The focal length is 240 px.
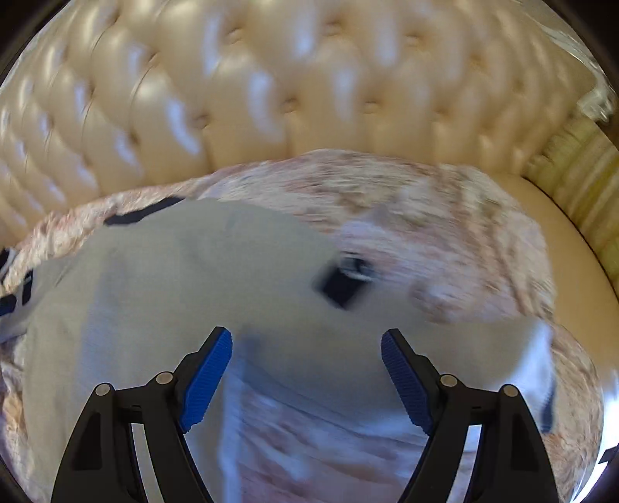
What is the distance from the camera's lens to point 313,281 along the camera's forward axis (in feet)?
0.573

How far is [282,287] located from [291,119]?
0.300m

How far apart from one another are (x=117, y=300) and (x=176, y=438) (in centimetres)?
16.5

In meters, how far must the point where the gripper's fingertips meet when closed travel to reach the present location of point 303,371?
0.025

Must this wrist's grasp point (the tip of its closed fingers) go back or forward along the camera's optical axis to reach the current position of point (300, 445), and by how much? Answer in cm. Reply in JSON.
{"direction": "back", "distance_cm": 2.0}

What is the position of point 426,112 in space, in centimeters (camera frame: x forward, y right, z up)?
(32.8, 21.8, 28.1)

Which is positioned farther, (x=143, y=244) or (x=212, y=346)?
(x=143, y=244)

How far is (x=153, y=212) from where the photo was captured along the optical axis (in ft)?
0.777

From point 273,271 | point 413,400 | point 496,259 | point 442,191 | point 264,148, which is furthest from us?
point 264,148

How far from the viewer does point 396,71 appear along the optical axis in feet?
0.895

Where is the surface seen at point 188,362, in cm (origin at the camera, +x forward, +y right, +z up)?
(8.0, -4.6, -3.7)

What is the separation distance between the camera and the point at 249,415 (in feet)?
0.383

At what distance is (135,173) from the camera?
34.0cm

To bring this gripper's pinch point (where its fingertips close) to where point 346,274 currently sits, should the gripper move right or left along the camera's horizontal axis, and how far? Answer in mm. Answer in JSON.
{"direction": "right", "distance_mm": 29}

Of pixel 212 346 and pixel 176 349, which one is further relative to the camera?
pixel 176 349

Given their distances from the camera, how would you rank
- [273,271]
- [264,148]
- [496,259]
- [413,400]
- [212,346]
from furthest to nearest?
1. [264,148]
2. [496,259]
3. [273,271]
4. [212,346]
5. [413,400]

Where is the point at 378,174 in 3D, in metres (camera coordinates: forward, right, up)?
(0.310, 0.101, 0.131)

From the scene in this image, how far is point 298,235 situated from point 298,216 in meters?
0.035

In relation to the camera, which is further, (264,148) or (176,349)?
(264,148)

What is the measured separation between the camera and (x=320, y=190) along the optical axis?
10.70 inches

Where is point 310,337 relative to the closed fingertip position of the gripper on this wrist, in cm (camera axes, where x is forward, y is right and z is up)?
(1.7, 0.1, -0.7)

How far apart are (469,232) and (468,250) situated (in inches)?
1.63

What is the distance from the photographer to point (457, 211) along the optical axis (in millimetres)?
275

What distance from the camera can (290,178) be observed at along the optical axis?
0.966 ft

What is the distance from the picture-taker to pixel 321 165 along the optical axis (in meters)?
0.326

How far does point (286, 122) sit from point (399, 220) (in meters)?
0.246

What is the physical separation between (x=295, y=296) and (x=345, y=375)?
6.4cm
